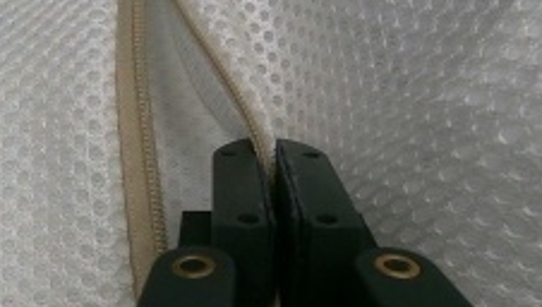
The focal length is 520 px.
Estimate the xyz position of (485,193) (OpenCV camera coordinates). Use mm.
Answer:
(35, 7, 89)

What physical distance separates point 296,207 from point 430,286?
0.024m

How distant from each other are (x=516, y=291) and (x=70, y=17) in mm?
106

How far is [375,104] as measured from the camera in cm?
10.1

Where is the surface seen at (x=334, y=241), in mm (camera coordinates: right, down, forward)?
(9, 13, 77)

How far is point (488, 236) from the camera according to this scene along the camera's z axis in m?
0.090

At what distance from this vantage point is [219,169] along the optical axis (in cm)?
9.7

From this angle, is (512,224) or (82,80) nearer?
(512,224)

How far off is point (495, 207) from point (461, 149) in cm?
1.1

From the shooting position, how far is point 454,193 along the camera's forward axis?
0.093 meters

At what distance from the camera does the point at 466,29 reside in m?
0.110

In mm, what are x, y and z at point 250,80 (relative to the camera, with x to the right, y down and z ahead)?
(-5, -17, 124)

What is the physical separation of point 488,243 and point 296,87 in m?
0.053

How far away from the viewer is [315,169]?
96mm

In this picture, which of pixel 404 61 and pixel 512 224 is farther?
pixel 404 61

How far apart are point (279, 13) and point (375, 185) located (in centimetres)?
4.8

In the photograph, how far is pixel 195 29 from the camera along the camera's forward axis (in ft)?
0.412

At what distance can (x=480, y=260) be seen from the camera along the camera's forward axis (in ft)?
0.300

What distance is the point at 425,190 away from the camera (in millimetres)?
96

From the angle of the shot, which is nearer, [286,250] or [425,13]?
[286,250]
